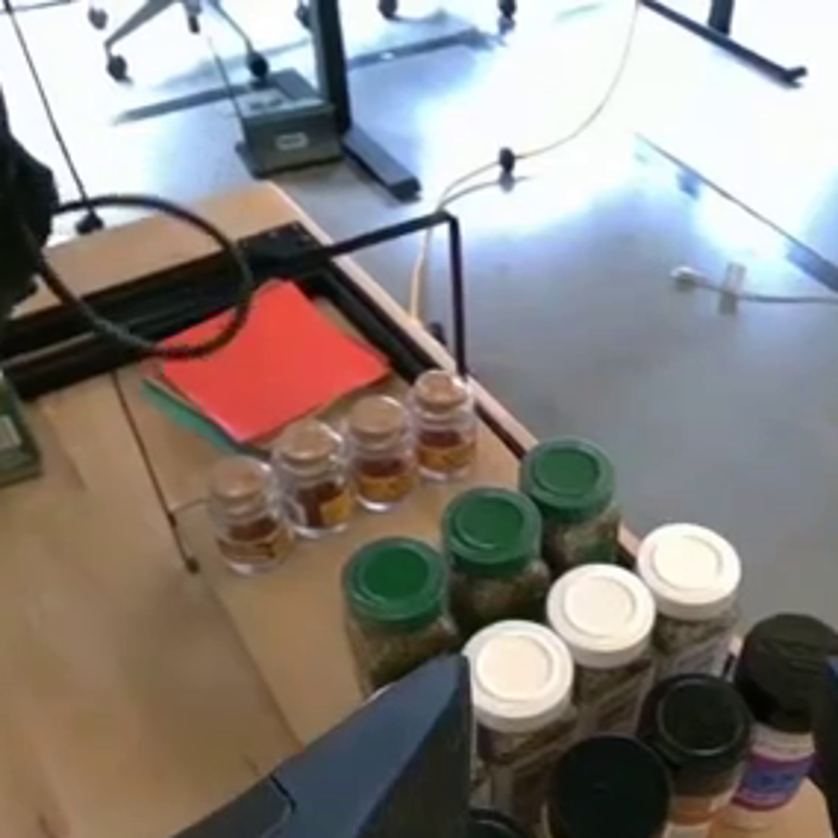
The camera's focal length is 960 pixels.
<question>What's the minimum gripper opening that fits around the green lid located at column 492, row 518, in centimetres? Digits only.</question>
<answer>4.2</answer>
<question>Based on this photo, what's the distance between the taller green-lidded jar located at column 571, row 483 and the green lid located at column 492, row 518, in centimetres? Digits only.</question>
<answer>4.3</answer>
